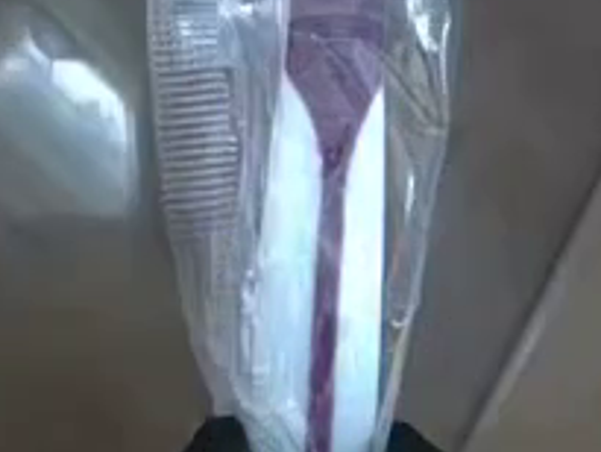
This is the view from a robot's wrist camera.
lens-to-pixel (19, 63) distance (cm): 17
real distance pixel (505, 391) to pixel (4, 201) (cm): 10
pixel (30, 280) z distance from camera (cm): 17
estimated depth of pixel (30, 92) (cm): 17
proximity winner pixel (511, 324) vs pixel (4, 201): pixel (4, 201)
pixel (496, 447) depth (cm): 19
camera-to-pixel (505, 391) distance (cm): 19
